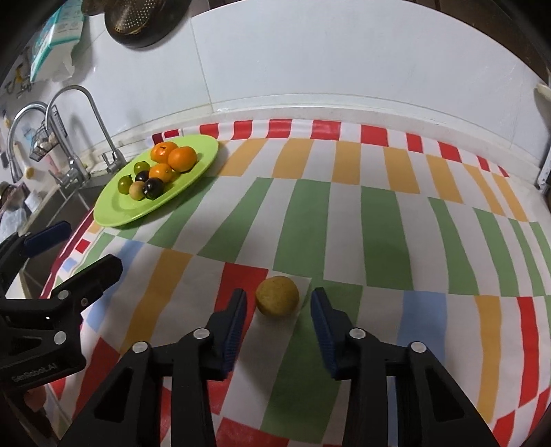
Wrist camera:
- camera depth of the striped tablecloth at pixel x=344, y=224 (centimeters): 17.5
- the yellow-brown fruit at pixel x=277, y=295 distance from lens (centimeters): 11.6
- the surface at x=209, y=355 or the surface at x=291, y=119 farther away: surface at x=291, y=119
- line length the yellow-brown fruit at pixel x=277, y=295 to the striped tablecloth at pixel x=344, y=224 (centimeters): 9.3
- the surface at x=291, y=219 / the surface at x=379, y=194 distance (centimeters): 9.5
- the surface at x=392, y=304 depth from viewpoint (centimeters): 12.4
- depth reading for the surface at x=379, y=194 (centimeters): 19.5
